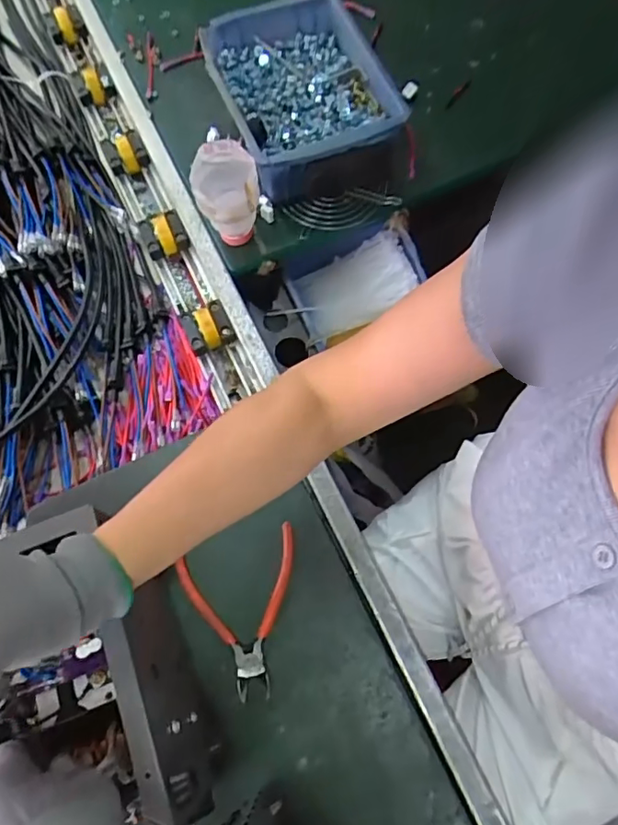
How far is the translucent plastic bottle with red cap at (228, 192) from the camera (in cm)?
59.8
